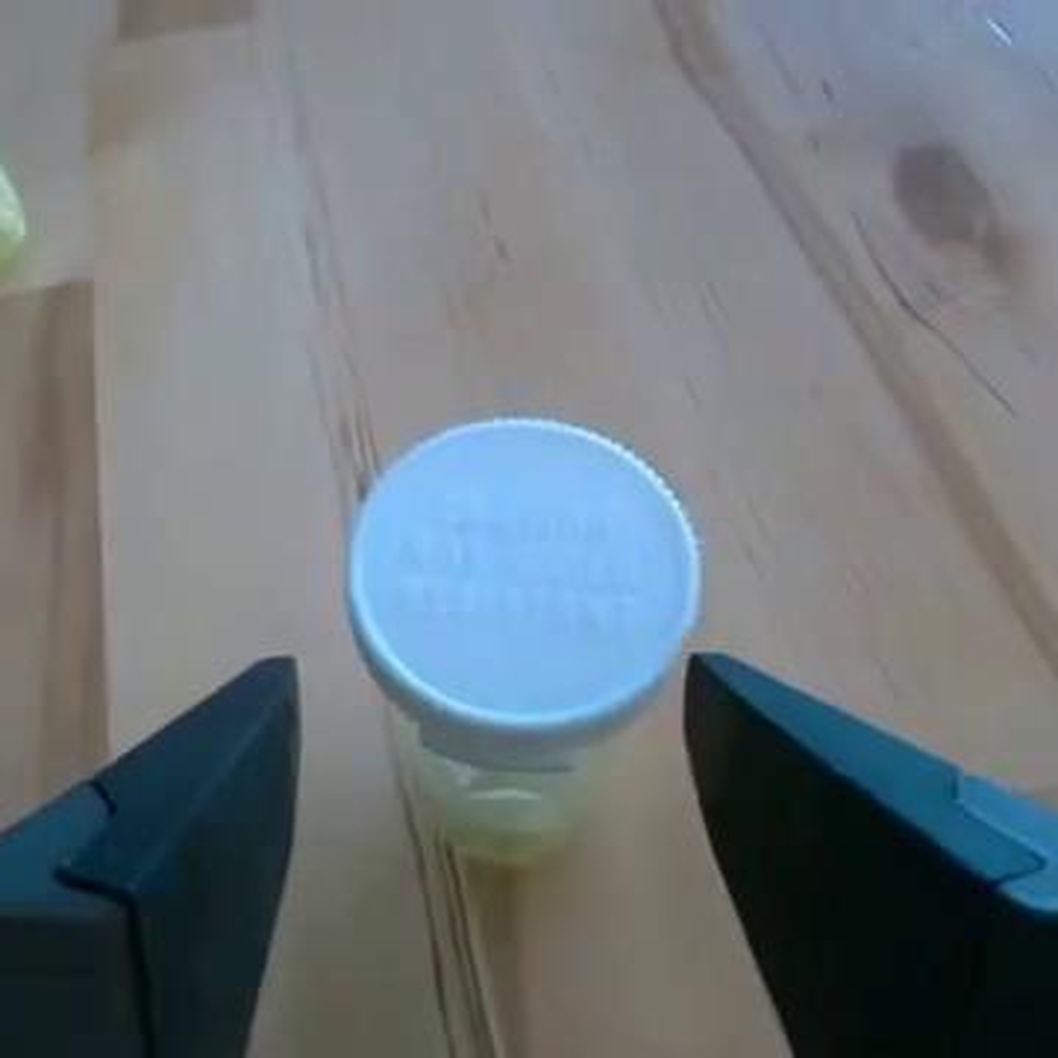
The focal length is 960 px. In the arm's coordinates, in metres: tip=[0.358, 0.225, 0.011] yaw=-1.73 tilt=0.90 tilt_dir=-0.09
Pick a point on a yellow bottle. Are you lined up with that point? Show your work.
Yellow bottle: at (521, 636)
Where the gripper would land if lowered straight down: (514, 693)
Offset right in the image ≈ 0.000 m
Offset up in the image ≈ -0.012 m (measured in the arm's xy plane; from this camera angle, the point appears above the landing spot)
Image right, in the arm's axes = (cos(yaw), sin(yaw)) = (cos(-1.73), sin(-1.73)) = (-0.159, -0.987)
Image up, in the arm's axes = (-sin(yaw), cos(yaw)) = (0.987, -0.159)
Move = offset right * image right + offset up * image up = 0.000 * (-0.159, -0.987) + (-0.012) * (0.987, -0.159) = (-0.012, 0.002) m
Target = tip + move = (0.358, 0.225) + (-0.012, 0.002) = (0.346, 0.227) m
Distance to move = sqrt((-0.012)^2 + 0.002^2) = 0.012 m
Lined up (within 0.02 m)? 0.012 < 0.02, so yes
